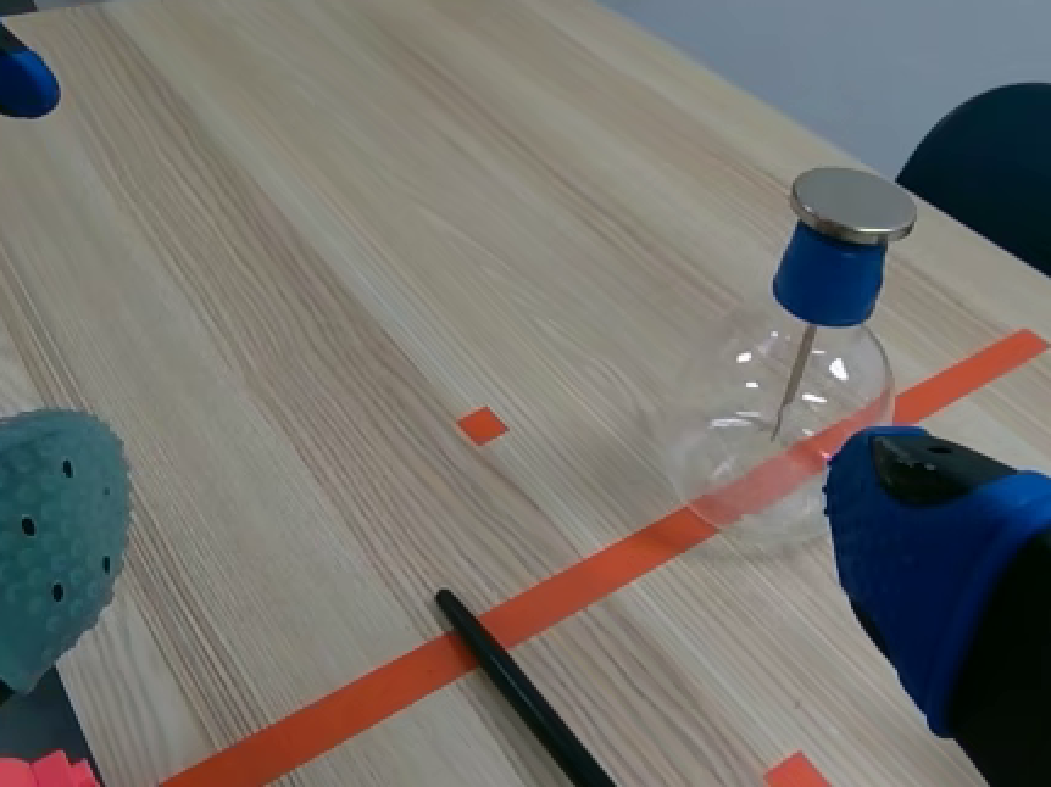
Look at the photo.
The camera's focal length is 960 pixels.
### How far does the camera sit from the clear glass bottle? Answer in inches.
15.4

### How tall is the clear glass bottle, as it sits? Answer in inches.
6.1

